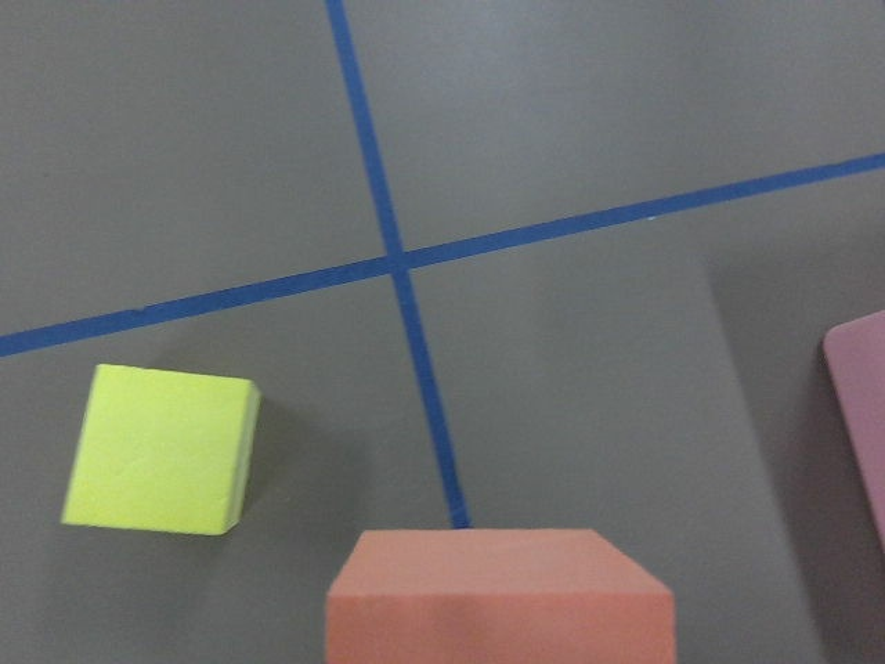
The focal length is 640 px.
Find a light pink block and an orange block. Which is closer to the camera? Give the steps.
Light pink block: pixel (852, 345), depth ≈ 37.4 cm
Orange block: pixel (419, 595), depth ≈ 11.0 cm
Depths: 11.0 < 37.4
Closer: orange block
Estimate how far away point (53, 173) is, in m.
0.325
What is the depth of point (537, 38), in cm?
39.5
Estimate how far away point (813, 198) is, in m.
0.416
